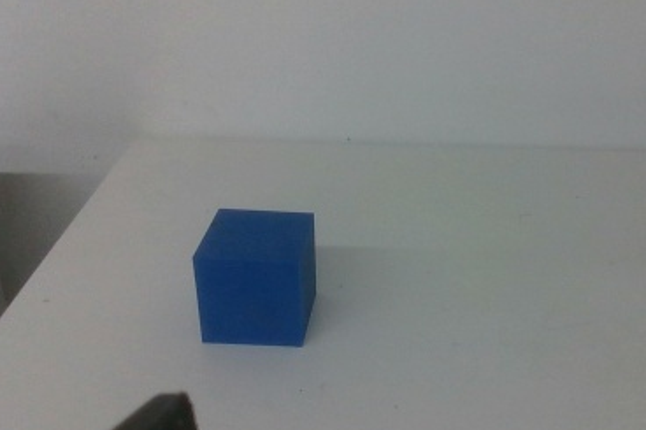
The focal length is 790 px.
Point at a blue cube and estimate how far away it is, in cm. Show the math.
Location: (255, 255)
Opposite edges: (254, 211), (254, 343)
Apparent span = 343 - 211 = 132 px
Real span ~ 6.8 cm
Depth = focal length * real span / apparent span = 790 * 6.8 / 132 = 40.7 cm
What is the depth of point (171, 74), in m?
0.625
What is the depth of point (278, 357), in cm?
40.6
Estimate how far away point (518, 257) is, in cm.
49.7
